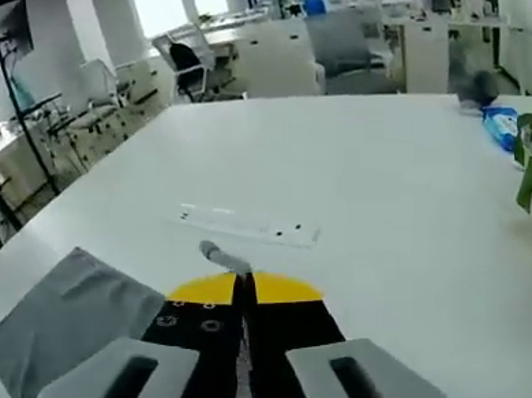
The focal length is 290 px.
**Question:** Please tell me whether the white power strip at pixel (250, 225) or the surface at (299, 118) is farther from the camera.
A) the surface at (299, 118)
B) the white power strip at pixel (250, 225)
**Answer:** A

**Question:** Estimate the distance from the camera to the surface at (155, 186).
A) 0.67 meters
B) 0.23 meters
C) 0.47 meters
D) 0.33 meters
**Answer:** A

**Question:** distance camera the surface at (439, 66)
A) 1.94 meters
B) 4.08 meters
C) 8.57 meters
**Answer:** A

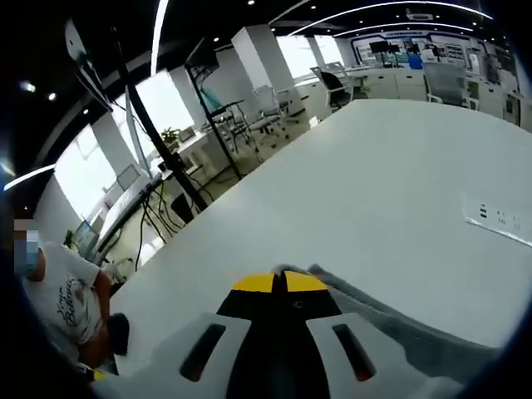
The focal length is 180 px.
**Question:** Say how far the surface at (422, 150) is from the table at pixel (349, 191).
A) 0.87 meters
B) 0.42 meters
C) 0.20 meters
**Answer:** C

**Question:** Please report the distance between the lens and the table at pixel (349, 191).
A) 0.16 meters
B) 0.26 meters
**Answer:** B

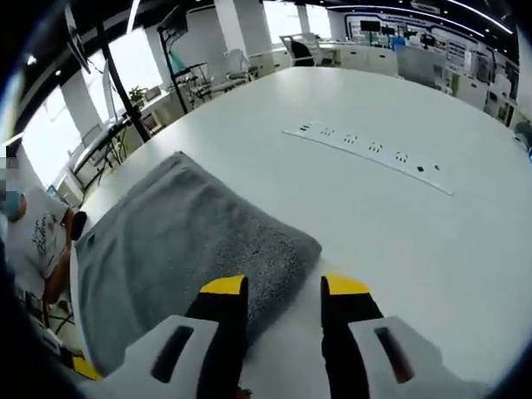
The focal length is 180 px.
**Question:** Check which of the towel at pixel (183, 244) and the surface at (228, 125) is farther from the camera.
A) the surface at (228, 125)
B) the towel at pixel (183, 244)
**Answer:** A

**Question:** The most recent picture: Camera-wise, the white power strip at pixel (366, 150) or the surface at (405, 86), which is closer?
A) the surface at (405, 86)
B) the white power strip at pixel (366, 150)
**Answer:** B

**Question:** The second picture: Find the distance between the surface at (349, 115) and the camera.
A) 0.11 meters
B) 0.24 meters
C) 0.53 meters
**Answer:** C

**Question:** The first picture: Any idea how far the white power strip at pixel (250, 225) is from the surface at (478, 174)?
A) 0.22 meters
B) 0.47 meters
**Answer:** B

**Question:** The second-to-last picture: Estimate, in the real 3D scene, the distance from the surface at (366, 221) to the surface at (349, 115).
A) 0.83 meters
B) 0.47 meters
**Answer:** B

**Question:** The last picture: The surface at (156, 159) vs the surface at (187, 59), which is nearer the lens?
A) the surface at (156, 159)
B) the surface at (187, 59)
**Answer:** A

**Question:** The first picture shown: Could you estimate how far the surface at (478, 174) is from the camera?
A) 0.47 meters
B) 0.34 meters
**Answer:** A

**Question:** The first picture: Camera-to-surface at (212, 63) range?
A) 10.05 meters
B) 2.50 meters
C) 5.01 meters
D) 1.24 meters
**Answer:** B

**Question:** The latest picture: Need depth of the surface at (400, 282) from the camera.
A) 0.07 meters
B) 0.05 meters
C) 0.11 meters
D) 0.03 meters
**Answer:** C

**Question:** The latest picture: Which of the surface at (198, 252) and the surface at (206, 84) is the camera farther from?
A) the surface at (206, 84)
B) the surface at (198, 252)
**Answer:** A

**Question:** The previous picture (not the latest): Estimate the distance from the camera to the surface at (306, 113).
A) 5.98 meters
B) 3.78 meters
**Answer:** B

